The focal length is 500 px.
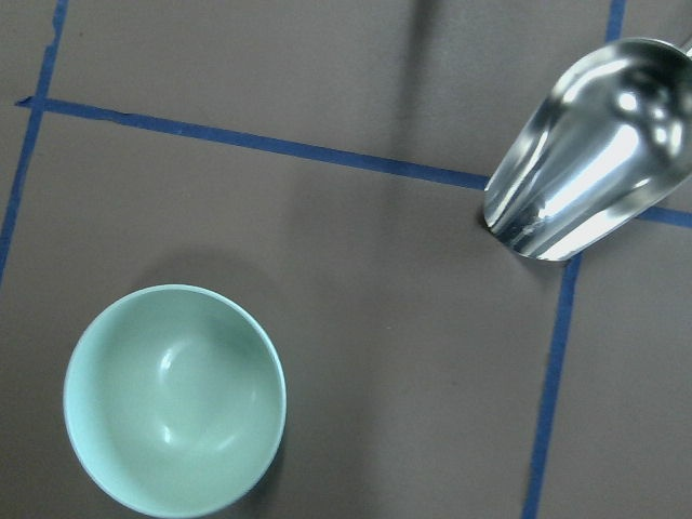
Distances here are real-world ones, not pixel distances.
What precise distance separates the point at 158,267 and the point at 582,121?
0.303 metres

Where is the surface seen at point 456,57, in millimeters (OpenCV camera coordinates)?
(77, -141, 352)

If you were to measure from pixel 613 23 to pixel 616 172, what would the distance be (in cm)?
11.5

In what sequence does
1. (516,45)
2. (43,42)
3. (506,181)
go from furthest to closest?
(43,42) > (516,45) > (506,181)

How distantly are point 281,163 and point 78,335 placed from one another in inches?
7.63

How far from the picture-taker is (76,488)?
0.359 meters

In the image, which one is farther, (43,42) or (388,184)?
(43,42)

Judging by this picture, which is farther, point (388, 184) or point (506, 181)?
point (388, 184)

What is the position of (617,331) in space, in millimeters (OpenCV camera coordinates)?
(180, 49, 333)

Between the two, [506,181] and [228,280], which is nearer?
[506,181]

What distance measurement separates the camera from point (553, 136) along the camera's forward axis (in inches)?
12.55

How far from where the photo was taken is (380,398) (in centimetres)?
34.4

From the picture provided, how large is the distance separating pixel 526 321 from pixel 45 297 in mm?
344

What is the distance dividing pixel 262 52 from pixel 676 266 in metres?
0.323

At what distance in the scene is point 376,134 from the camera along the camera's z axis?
0.354 metres

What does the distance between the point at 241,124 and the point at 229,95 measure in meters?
0.024

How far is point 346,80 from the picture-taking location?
35.7 centimetres

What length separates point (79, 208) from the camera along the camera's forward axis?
0.368 m

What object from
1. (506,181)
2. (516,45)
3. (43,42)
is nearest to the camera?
(506,181)

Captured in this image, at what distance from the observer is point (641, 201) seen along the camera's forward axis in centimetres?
30.9

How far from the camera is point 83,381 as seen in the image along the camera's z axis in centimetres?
31.4

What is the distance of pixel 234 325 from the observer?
1.107ft

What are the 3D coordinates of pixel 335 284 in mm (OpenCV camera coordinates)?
(-8, 19, 350)
